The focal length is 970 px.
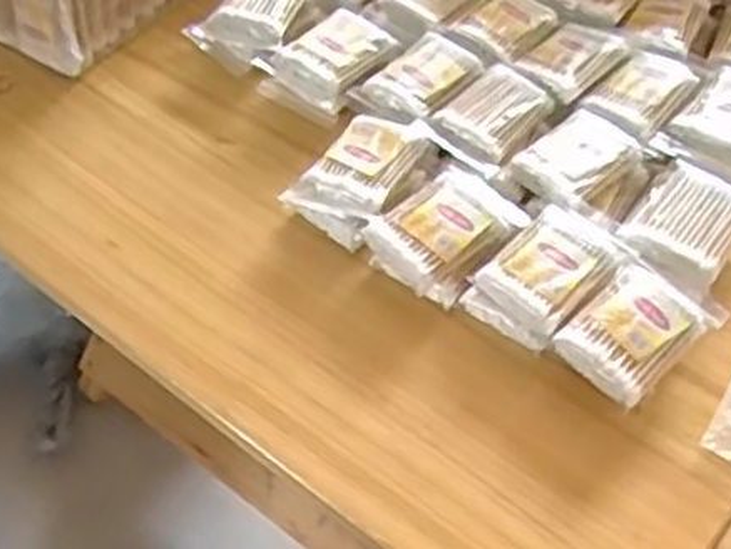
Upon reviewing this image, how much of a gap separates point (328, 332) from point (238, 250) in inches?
3.33

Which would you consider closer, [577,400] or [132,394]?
[577,400]

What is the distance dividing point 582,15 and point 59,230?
0.41 meters

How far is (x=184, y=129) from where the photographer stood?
0.69 metres

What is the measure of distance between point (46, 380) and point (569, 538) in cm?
76.3

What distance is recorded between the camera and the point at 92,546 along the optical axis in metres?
1.08

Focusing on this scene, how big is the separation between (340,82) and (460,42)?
9.5 cm

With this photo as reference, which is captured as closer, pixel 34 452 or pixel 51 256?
pixel 51 256

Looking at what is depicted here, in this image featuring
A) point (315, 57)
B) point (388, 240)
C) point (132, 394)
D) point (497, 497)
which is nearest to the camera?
point (497, 497)

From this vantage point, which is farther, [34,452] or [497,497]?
[34,452]

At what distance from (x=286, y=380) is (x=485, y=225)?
154mm

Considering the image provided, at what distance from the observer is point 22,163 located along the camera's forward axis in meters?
0.67

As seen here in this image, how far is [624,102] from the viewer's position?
0.66 m

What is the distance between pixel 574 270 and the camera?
57.2 cm

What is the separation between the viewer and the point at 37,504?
3.556 feet

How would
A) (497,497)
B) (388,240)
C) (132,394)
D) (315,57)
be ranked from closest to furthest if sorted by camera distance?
(497,497), (388,240), (315,57), (132,394)

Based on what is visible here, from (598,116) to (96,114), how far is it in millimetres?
356

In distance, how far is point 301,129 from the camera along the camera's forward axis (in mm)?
690

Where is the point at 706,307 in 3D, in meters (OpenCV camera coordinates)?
(0.200, 0.019, 0.565)

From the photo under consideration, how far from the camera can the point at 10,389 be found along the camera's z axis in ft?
3.63

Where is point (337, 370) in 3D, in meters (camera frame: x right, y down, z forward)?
(-0.017, 0.056, 0.570)

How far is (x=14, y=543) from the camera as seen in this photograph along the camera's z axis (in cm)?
107.3

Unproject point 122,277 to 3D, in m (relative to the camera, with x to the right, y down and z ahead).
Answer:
(-0.149, 0.002, 0.596)
